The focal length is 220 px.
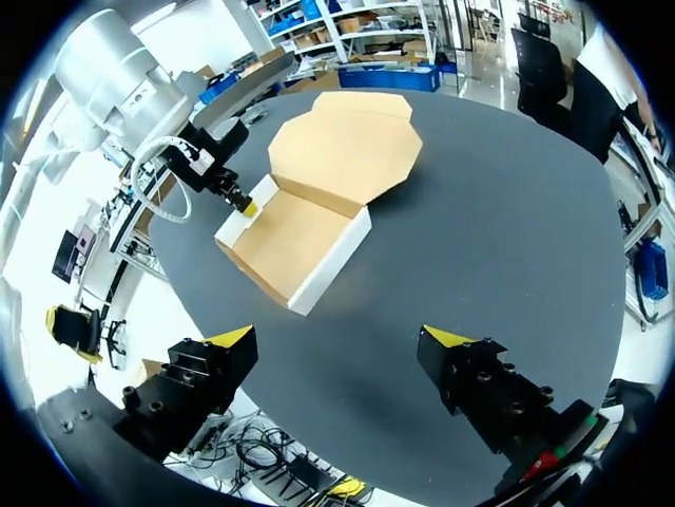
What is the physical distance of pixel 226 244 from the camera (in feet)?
1.116

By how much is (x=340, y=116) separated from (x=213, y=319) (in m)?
0.374

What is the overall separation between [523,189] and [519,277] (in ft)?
0.476

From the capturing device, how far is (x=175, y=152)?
20.3cm

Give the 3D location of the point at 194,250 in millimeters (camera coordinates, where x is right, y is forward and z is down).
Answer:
(-295, 384, -6)

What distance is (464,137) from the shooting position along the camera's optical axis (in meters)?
0.312

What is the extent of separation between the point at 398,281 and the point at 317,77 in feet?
8.126

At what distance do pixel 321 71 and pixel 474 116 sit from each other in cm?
218.5

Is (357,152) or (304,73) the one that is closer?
(357,152)

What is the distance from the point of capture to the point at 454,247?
23.7 cm

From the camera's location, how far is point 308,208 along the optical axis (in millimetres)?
332

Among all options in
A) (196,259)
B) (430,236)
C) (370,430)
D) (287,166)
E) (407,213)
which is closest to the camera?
(370,430)

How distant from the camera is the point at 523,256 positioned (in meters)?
0.200

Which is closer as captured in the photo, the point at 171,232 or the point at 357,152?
the point at 357,152

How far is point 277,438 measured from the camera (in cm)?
69.4

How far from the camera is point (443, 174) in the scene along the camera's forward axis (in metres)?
0.288

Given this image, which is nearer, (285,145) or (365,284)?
(365,284)

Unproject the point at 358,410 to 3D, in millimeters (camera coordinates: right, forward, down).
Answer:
(19, 187, 161)

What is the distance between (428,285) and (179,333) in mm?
1741

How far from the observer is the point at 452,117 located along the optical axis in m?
0.347

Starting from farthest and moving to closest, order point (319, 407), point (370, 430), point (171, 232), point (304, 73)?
point (304, 73)
point (171, 232)
point (319, 407)
point (370, 430)

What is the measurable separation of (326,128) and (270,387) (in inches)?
14.72

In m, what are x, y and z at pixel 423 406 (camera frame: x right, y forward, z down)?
(0.083, 0.170, 0.150)
